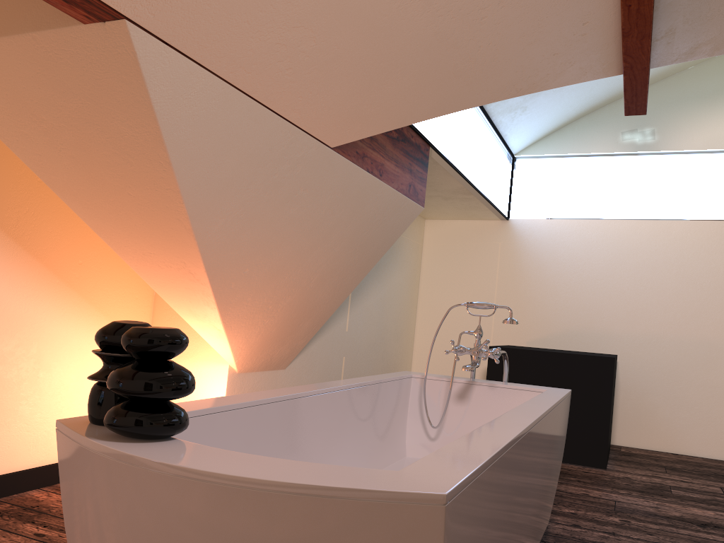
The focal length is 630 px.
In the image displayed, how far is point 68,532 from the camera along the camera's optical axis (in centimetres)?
127

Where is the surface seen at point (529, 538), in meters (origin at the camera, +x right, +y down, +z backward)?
(0.53, 0.77, -2.00)

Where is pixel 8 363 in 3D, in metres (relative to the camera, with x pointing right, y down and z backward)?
(-1.54, 0.29, -2.72)

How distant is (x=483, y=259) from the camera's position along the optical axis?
585cm

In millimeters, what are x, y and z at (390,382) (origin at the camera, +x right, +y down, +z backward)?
(124, 374, -2716)

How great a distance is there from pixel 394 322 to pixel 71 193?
362 centimetres

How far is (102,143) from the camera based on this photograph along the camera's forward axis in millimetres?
1903

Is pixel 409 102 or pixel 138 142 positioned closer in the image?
pixel 138 142

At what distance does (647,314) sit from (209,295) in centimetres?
402

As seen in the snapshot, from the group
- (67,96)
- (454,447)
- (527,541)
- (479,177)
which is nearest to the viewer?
(454,447)

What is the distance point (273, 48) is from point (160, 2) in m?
0.38

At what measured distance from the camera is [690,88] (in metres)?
5.31

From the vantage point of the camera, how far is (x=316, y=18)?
5.70ft

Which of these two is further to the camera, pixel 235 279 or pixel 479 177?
pixel 479 177

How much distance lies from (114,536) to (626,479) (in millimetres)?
3730

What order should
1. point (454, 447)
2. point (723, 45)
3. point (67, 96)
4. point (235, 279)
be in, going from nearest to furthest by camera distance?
point (454, 447)
point (67, 96)
point (235, 279)
point (723, 45)

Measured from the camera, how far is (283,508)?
94 centimetres

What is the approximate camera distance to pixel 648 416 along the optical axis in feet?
17.1

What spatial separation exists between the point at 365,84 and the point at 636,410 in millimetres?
4212

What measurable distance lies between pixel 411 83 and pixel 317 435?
1279mm

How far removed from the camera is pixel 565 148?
566 cm

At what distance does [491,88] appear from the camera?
2512 millimetres
